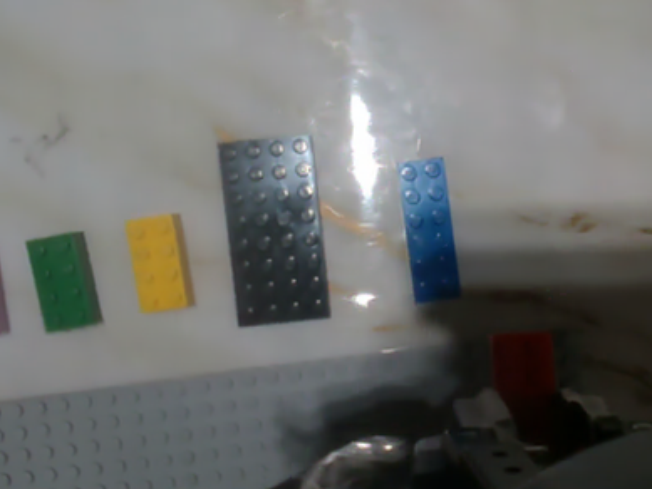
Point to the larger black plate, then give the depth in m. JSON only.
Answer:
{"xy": [275, 231], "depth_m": 0.264}

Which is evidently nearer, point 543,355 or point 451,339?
point 543,355

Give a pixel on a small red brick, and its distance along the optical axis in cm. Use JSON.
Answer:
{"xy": [523, 364], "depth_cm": 20.7}

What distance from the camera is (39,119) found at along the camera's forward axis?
0.270 metres

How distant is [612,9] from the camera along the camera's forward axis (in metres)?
0.253

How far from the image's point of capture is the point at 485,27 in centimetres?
25.6

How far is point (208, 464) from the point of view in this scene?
27.0 cm

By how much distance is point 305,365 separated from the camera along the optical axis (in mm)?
266

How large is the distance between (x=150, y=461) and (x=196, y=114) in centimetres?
12.1

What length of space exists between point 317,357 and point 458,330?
0.050 m

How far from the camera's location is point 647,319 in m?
0.257

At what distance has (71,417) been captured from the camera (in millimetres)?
273

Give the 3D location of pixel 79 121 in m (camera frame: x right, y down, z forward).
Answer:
(-0.084, -0.042, 0.269)

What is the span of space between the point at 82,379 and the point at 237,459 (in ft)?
0.197

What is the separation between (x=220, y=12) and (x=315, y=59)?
0.036 m

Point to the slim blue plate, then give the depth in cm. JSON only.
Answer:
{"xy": [429, 226], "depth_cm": 25.7}

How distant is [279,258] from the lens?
264 millimetres

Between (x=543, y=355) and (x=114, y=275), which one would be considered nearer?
(x=543, y=355)

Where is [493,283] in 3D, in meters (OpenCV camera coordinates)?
(0.058, 0.014, 0.260)
